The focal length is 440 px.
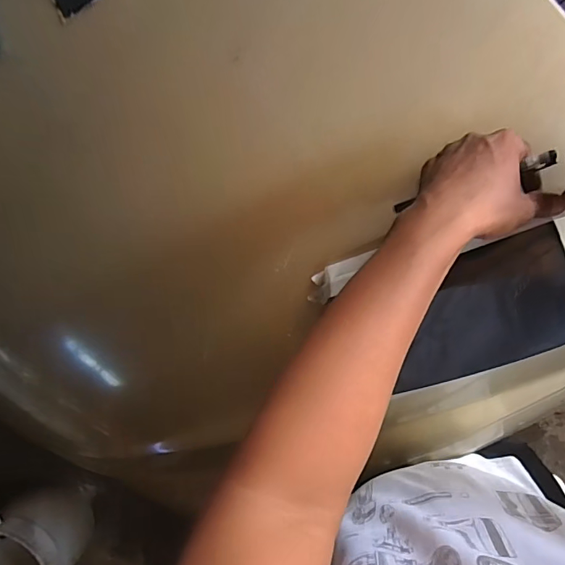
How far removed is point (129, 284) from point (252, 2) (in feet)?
2.594

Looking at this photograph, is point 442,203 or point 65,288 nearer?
point 442,203

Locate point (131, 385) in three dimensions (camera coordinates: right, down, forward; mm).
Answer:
(-375, 264, 1125)

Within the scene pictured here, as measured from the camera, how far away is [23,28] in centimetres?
49.5

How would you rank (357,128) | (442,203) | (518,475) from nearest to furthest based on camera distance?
(442,203) < (357,128) < (518,475)

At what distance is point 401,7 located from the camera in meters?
0.432

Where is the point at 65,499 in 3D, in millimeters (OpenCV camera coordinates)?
(-640, 651, 1306)

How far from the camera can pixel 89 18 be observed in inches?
18.88

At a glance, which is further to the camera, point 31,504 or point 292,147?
point 31,504

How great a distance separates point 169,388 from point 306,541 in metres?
0.994

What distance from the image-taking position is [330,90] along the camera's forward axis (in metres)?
0.464

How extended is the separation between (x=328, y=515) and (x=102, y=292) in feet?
3.067

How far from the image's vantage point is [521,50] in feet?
1.329

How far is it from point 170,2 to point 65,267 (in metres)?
0.688

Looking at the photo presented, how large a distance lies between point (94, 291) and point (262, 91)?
74.5cm

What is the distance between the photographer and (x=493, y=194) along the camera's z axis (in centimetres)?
32.5

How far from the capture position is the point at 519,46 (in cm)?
40.5

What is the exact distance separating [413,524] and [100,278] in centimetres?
91.9

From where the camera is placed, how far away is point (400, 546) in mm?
310

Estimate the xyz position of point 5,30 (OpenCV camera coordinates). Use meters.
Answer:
(-0.274, -0.248, 0.499)

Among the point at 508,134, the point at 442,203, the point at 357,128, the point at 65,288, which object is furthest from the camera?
the point at 65,288

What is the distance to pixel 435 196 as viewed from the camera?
1.080 ft

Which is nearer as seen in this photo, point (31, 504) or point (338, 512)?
point (338, 512)
